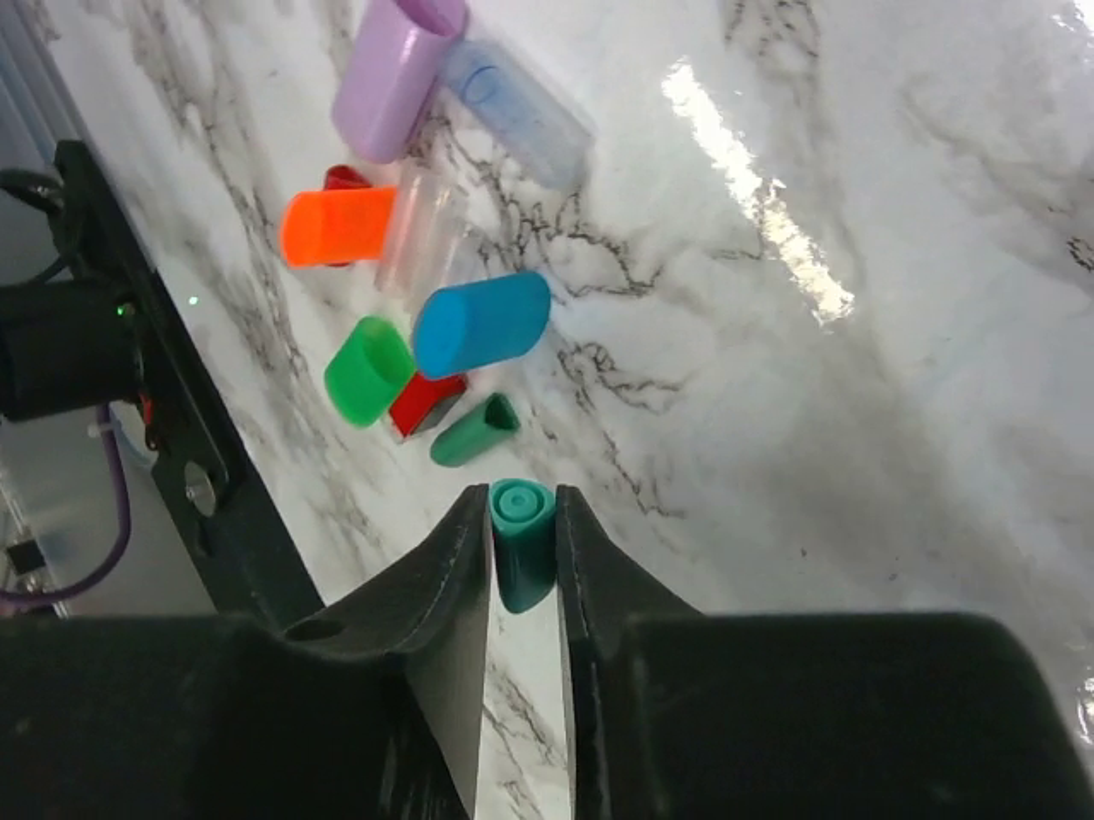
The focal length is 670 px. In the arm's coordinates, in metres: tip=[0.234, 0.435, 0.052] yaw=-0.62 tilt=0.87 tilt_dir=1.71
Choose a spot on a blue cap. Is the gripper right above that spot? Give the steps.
Blue cap: pixel (472, 325)
Spot straight below the gripper: (610, 459)
Error right in the picture ≈ -0.019 m
Error up in the picture ≈ 0.037 m
Picture right, in the arm's axes = (cos(yaw), sin(yaw)) = (cos(-0.62), sin(-0.62)) = (0.814, -0.581)
Picture up, in the arm's axes = (-sin(yaw), cos(yaw)) = (0.581, 0.814)
Move = error right × picture right + error up × picture up = -0.019 × (0.814, -0.581) + 0.037 × (0.581, 0.814) = (0.006, 0.041) m
Goal = tip + move = (0.234, 0.435) + (0.006, 0.041) = (0.240, 0.476) m
Length of the move = √(0.006² + 0.041²) = 0.041 m
Lined up (within 0.02 m)? 0.041 ≥ 0.02, so no
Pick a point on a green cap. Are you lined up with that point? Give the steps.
Green cap: pixel (370, 371)
Spot straight below the gripper: (610, 459)
Error right in the picture ≈ -0.080 m
Error up in the picture ≈ 0.015 m
Picture right, in the arm's axes = (cos(yaw), sin(yaw)) = (cos(-0.62), sin(-0.62)) = (0.814, -0.581)
Picture up, in the arm's axes = (-sin(yaw), cos(yaw)) = (0.581, 0.814)
Move = error right × picture right + error up × picture up = -0.080 × (0.814, -0.581) + 0.015 × (0.581, 0.814) = (-0.056, 0.059) m
Goal = tip + move = (0.234, 0.435) + (-0.056, 0.059) = (0.178, 0.494) m
Length of the move = √((-0.056)² + 0.059²) = 0.081 m
Lined up (within 0.02 m)? 0.081 ≥ 0.02, so no
